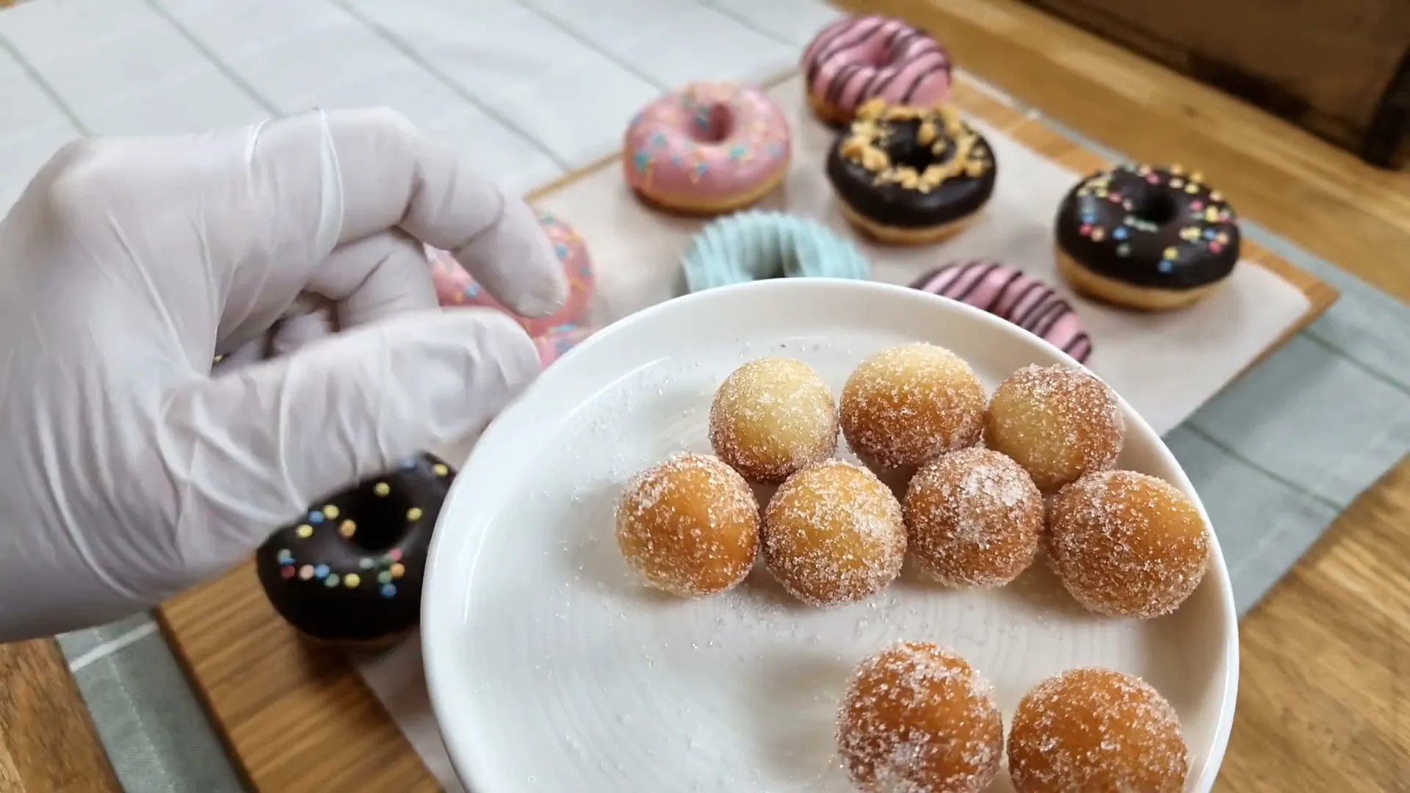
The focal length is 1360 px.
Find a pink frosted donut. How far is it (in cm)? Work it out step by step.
Pixel: (1013, 301)
Edges: (934, 270), (1090, 338)
Size in pixels = sqrt((1090 - 934)^2 + (338 - 270)^2) = 170 px
True size ≈ 5.9 cm
Distance from the camera = focal length * true size / size in pixels = 1360 * 5.9 / 170 = 47.2 cm
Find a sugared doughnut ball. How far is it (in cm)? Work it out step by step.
Pixel: (1127, 543)
Edges: (1048, 511), (1203, 576)
Size in pixels = sqrt((1203 - 1048)^2 + (576 - 511)^2) = 168 px
True size ≈ 3.8 cm
Distance from the camera = focal length * true size / size in pixels = 1360 * 3.8 / 168 = 30.8 cm
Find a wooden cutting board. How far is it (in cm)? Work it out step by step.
Pixel: (327, 697)
Edges: (226, 731), (1106, 164)
Size in pixels = sqrt((1106 - 226)^2 + (731 - 164)^2) = 1047 px
True size ≈ 28.3 cm
Distance from the camera = focal length * true size / size in pixels = 1360 * 28.3 / 1047 = 36.8 cm
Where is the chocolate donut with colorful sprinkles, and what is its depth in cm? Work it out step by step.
Pixel: (358, 558)
Edges: (291, 624), (449, 466)
Size in pixels = sqrt((449 - 291)^2 + (624 - 466)^2) = 223 px
True size ≈ 6.0 cm
Distance from the camera = focal length * true size / size in pixels = 1360 * 6.0 / 223 = 36.6 cm
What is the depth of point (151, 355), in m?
0.307
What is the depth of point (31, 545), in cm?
29.5
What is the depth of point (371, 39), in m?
0.644
